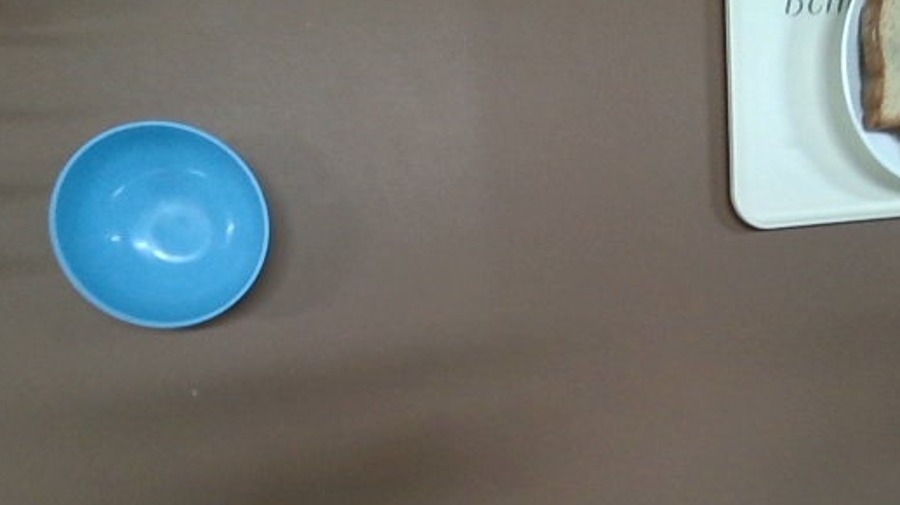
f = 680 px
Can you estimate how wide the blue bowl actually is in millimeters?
Approximately 136mm
